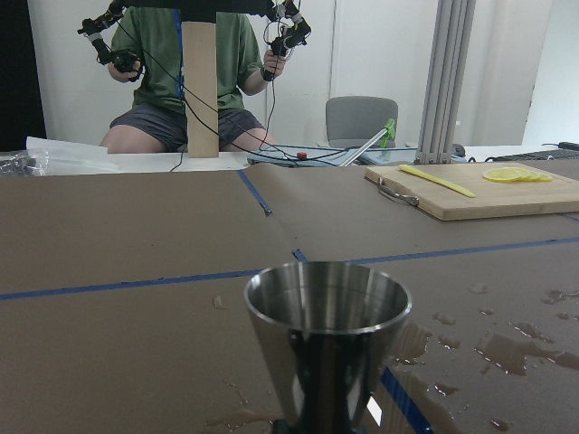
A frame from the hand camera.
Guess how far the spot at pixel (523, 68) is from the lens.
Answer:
About 2419 mm.
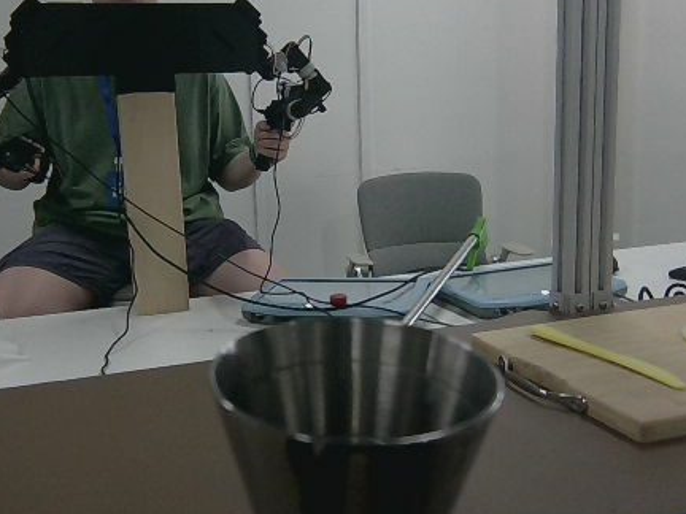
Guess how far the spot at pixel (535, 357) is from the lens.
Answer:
About 672 mm.
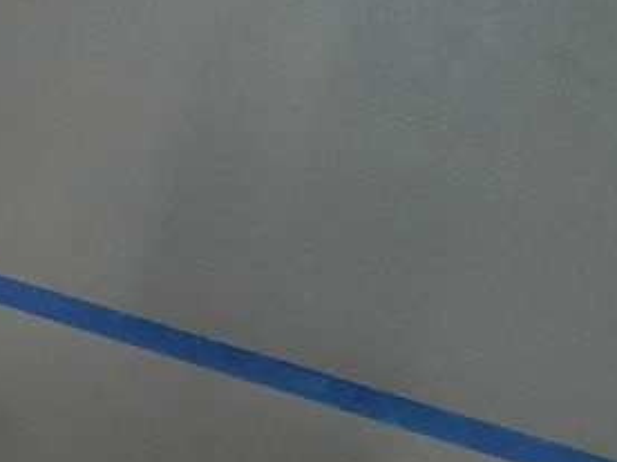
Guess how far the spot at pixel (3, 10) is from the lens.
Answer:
About 375 mm.
